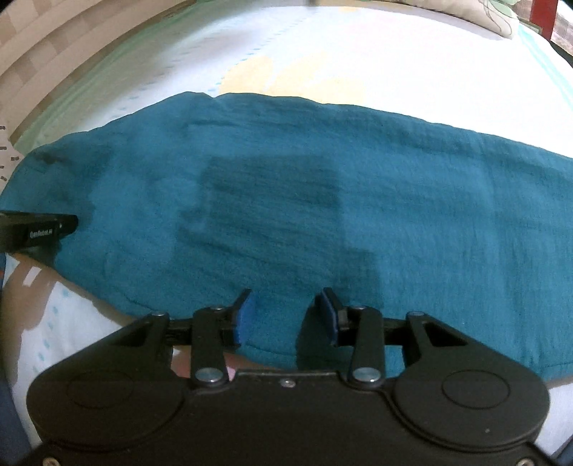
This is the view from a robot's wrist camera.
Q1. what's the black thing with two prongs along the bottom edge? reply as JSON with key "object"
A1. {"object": "gripper"}

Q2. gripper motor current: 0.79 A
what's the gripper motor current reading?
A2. 0.79 A

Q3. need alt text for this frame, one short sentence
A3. A dark teal cloth is spread out over a pale patterned sheet.

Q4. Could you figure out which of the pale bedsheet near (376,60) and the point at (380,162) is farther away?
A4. the pale bedsheet near (376,60)

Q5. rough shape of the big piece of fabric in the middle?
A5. Roughly a long rectangle

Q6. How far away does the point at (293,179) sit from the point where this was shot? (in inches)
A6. around 6.1 inches

